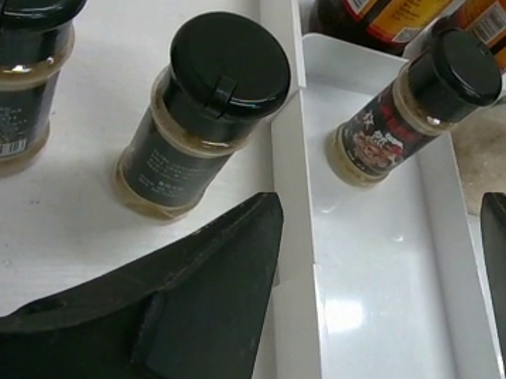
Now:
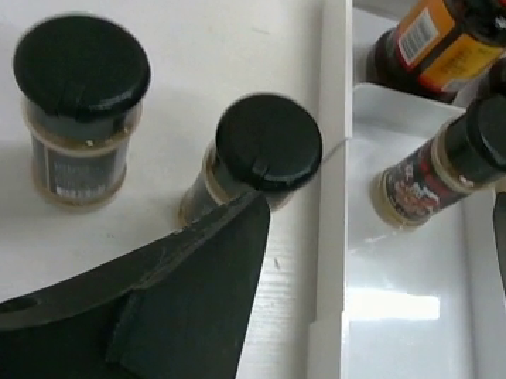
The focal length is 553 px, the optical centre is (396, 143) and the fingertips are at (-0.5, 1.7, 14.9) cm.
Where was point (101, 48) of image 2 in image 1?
out of view
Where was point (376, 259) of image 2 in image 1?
[339, 220]
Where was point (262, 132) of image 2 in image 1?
[224, 48]
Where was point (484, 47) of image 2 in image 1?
out of view
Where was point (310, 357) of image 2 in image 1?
[277, 323]
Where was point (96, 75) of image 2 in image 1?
out of view
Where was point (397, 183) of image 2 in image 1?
[356, 134]
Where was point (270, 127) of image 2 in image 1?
[232, 43]
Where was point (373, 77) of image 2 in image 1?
[319, 30]
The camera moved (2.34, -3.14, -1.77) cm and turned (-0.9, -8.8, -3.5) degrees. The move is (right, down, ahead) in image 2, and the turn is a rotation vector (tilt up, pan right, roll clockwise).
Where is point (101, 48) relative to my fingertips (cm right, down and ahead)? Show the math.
Same point in image 1: out of view, so can't triangulate
Depth by eye ≈ 18.8 cm
Right of the camera ≈ -10.2 cm
Down from the camera ≈ -3.3 cm
Offset = (right, down, depth) - fingertips = (-10.2, -3.3, 18.8) - (-0.5, 1.7, 14.9) = (-9.7, -5.0, 3.9) cm
Would the fingertips close on that exact spot? no
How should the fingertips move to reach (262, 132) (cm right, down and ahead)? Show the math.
Same point in image 1: (224, 48)
Lens distortion: small
With the camera's turn undone = (224, 48) rotated by (0.9, 8.8, 3.5) degrees = (319, 35)
Shift in y = 35 - 132 = -97 px
Pixels from centre = 35 - 143 = -108 px
Depth = (focal length × move down - pixels from centre × move ahead) / shift = (553 × (-3.14) - (-108) × (-1.77)) / (-97) = (-1736.42 - 191.16) / (-97) = -1927.58 / (-97) = 19.9 cm
Right of the camera = (x - centre x) × depth / focal length = (262 - 396) × 19.9 / 553 = -4.8 cm
Down from the camera = (y - centre y) × depth / focal length = (132 - 143) × 19.9 / 553 = -0.4 cm
Offset = (right, down, depth) - fingertips = (-4.8, -0.4, 19.9) - (-0.5, 1.7, 14.9) = (-4.3, -2.1, 5.0) cm
Would the fingertips close on that exact spot? no
